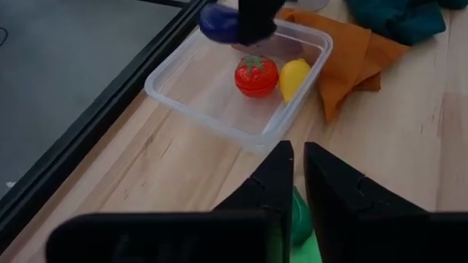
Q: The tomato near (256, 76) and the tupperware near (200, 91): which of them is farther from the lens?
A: Depth comparison of the tomato near (256, 76) and the tupperware near (200, 91): the farther is the tupperware.
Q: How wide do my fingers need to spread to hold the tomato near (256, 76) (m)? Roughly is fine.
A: Width-wise, the tomato near (256, 76) comes in at 0.05 m.
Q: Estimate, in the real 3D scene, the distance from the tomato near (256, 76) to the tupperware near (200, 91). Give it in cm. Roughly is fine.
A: The direct distance between the tomato near (256, 76) and the tupperware near (200, 91) works out to 10 cm.
